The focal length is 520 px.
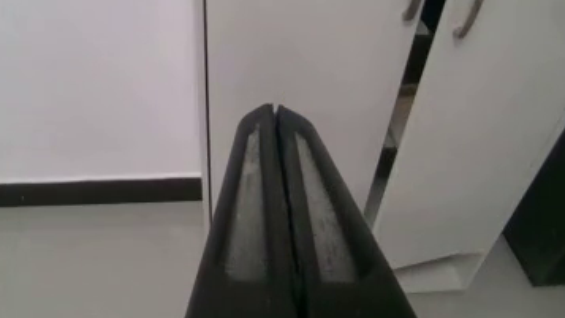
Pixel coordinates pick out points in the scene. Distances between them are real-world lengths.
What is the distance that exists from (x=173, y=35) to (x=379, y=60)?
39.0 cm

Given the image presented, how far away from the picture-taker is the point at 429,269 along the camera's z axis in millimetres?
1052

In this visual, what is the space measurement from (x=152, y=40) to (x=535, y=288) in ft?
2.934

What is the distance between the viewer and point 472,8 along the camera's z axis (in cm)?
58.5

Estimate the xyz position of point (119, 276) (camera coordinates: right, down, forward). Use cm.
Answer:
(-32.2, 23.1, 100.6)

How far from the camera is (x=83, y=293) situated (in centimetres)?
97.3

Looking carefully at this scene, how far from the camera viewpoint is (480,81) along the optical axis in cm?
67.6

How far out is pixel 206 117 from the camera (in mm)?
628

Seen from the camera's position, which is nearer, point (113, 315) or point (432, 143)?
point (432, 143)

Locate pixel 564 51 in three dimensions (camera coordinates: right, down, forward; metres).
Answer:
(0.341, -0.132, 0.664)

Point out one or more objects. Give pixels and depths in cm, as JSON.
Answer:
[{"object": "ajar door", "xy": [535, 60], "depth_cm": 66.7}]

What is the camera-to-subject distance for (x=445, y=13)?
1.946 feet

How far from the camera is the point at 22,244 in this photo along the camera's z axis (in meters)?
1.027

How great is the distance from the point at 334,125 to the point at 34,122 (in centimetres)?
59.9

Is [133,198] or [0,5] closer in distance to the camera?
[0,5]

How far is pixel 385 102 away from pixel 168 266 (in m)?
0.580

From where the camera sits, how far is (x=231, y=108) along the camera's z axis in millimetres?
633

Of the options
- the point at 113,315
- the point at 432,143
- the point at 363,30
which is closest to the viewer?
the point at 363,30
